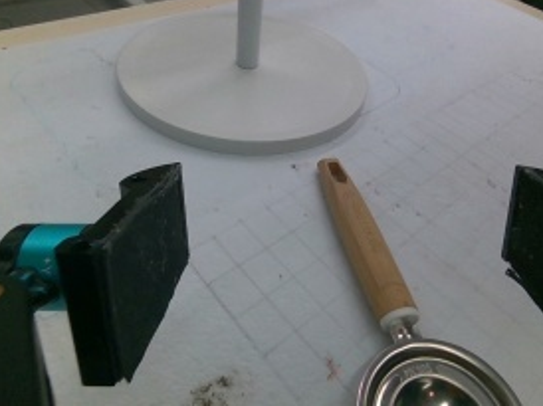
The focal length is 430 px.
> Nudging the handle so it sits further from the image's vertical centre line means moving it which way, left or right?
right
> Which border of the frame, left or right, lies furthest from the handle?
left
